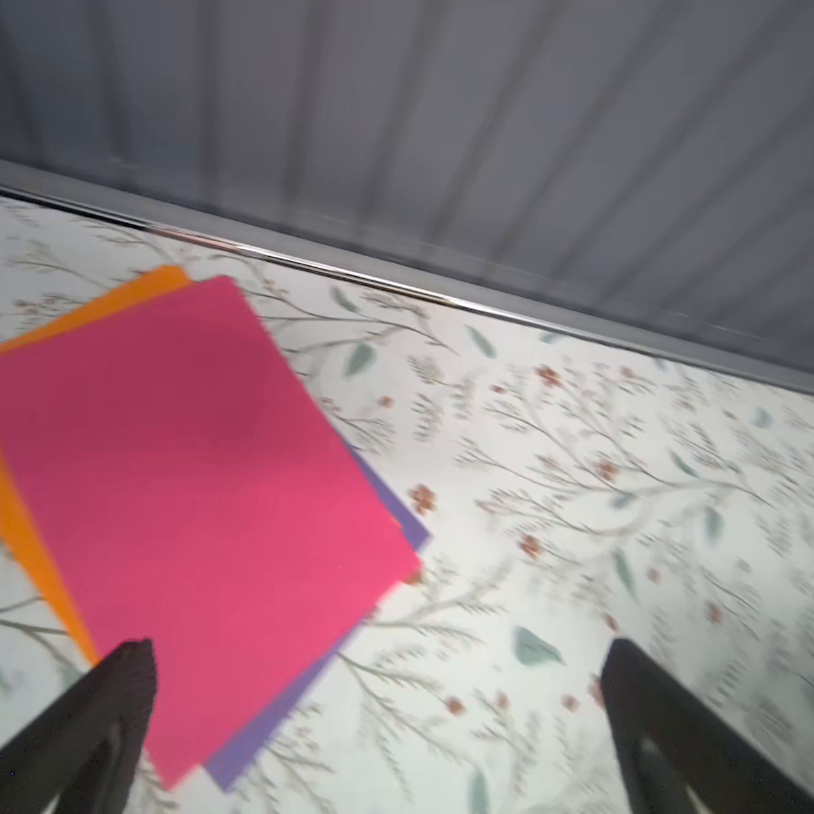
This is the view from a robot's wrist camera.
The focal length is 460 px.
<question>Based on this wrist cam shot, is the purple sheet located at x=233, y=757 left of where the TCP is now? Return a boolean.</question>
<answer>True</answer>
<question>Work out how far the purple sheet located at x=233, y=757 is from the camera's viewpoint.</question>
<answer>~0.206 metres</answer>
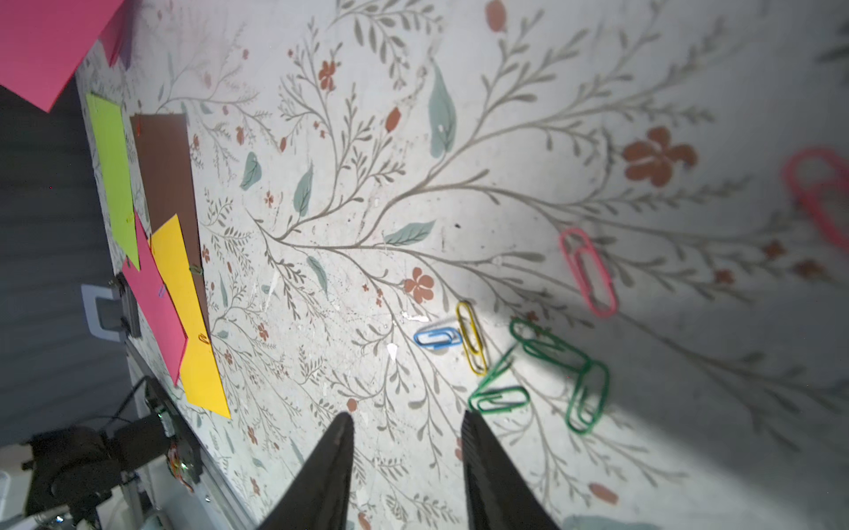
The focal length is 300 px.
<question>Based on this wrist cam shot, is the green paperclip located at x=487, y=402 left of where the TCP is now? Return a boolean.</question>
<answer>False</answer>
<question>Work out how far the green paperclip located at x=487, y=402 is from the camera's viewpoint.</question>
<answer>~0.123 metres</answer>
